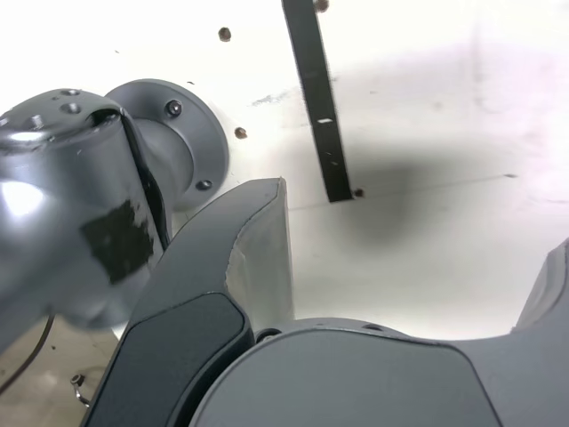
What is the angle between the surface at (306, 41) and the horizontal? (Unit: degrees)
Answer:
0°
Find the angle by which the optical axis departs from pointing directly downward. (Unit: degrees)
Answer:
33°
